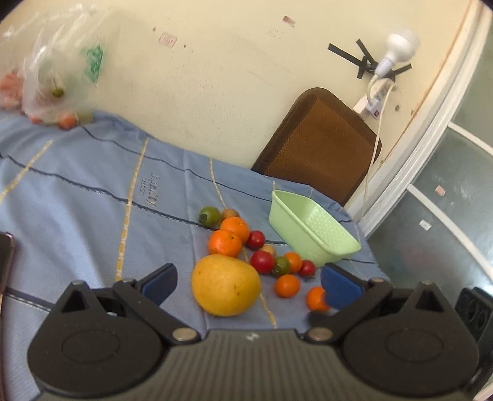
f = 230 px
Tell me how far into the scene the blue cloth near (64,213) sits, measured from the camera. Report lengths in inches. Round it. 7 inches.
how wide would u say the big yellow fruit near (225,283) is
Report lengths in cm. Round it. 6 centimetres.
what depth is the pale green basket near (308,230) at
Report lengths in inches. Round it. 14 inches.
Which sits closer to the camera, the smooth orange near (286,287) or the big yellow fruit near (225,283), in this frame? The big yellow fruit.
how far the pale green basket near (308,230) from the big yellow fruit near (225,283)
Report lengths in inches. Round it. 8 inches.
